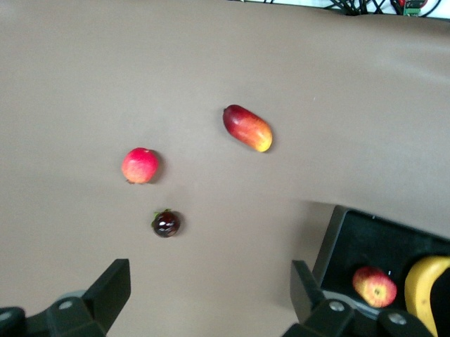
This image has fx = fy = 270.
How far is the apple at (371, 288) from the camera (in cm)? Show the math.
Real span ≈ 6.6 cm
Opposite edges: (362, 298), (386, 274)
Apparent span = √((386 − 362)² + (298 − 274)²) = 34 px
Distance from the camera = focal length × real span ÷ apparent span = 270 × 6.6 ÷ 34 = 52.4 cm
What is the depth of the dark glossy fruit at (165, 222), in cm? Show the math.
Real span ≈ 5.8 cm
Opposite edges: (156, 233), (174, 214)
Apparent span = √((174 − 156)² + (233 − 214)²) = 26 px
Distance from the camera = focal length × real span ÷ apparent span = 270 × 5.8 ÷ 26 = 60.2 cm
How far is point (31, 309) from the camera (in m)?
0.720
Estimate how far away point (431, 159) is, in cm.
55.7
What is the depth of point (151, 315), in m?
0.669
